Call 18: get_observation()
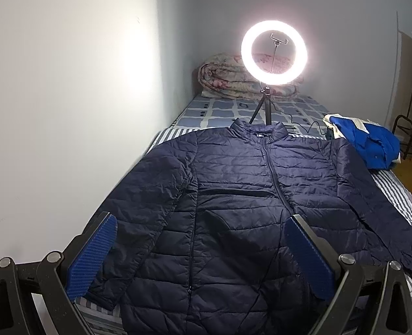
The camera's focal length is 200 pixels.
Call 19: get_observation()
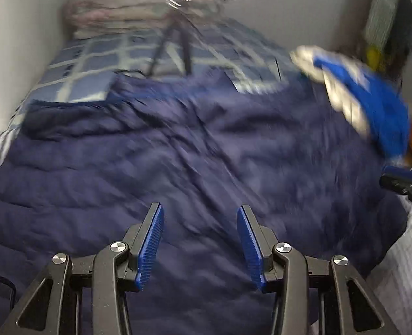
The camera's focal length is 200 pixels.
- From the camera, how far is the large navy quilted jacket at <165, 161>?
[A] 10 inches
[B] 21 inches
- A
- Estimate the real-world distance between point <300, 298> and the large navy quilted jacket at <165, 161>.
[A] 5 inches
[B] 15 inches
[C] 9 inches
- C
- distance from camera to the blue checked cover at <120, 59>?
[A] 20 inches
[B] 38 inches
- A
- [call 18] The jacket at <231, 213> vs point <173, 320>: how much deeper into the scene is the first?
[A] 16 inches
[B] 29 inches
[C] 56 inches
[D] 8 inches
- D
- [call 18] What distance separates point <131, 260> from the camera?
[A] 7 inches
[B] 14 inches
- B
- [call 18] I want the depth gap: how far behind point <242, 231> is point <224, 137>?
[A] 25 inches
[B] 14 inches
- B
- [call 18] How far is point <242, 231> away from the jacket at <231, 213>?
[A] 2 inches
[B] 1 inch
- A
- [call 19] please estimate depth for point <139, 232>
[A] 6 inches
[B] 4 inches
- B
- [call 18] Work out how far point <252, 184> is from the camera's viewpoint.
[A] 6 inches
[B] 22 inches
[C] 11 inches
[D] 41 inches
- B
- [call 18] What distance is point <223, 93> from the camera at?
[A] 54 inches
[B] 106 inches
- A
